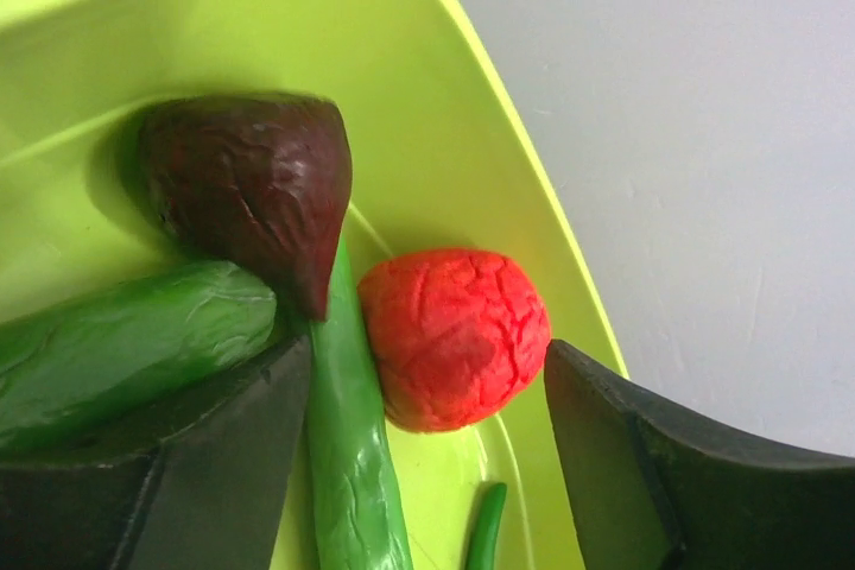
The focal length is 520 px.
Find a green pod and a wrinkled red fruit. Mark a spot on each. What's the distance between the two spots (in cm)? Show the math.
Green pod: at (362, 543), depth ≈ 14.9 cm
Wrinkled red fruit: at (457, 323), depth ≈ 15.3 cm
Offset across the image ≈ 7.0 cm
Depth offset = 15.3 - 14.9 = 0.4 cm
Straight-line distance = √(offset across the image² + depth offset²) = √(7.0² + 0.4²) = 7.0 cm
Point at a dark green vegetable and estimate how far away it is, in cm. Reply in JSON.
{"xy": [65, 367], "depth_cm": 8.9}
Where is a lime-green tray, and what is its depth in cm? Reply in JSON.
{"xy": [454, 163], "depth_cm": 17.0}
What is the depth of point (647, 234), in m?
0.246
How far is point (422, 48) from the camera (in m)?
0.137
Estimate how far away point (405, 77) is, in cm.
14.4
